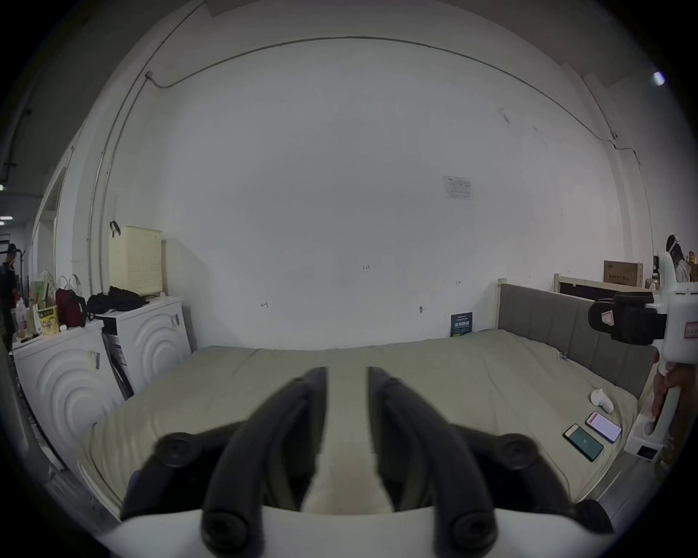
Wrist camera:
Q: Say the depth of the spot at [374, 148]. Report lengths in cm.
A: 114 centimetres
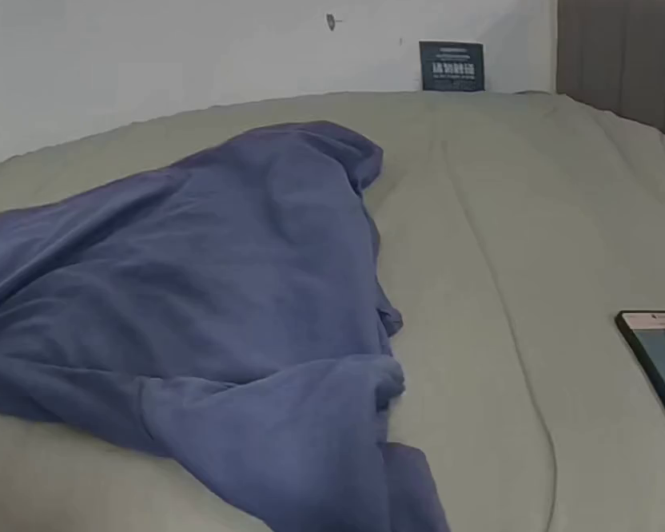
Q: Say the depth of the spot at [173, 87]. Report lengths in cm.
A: 116 centimetres
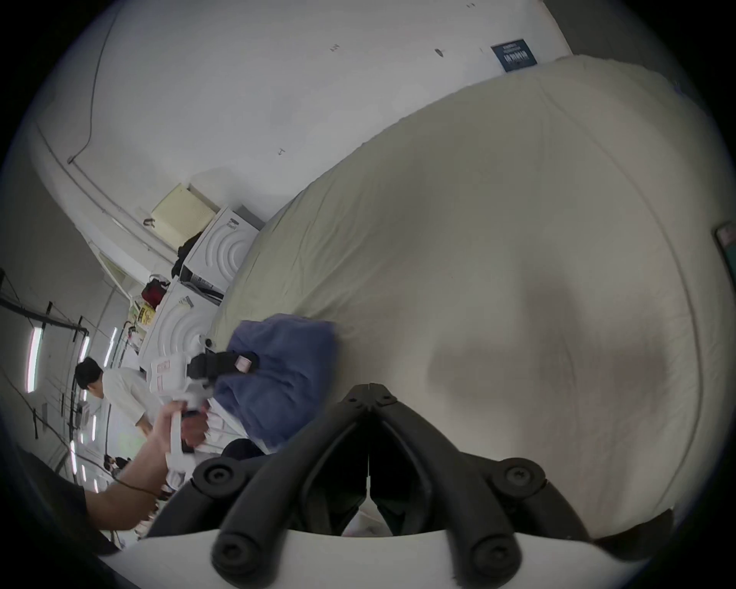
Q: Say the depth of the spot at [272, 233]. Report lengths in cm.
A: 96 centimetres
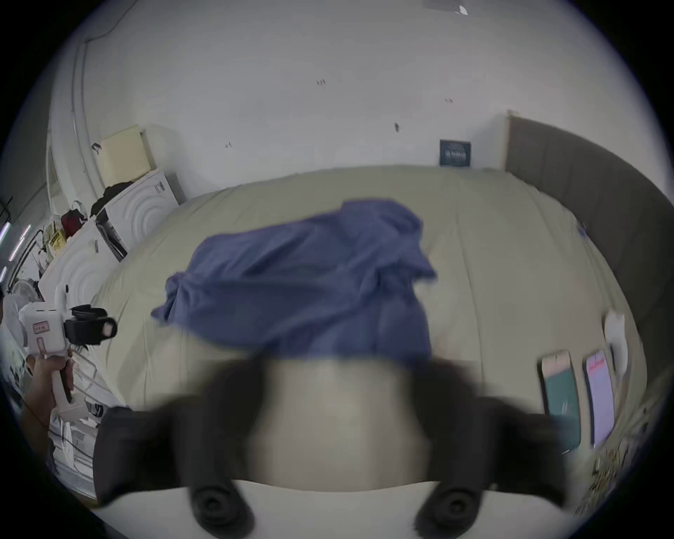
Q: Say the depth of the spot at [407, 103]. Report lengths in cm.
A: 70 centimetres
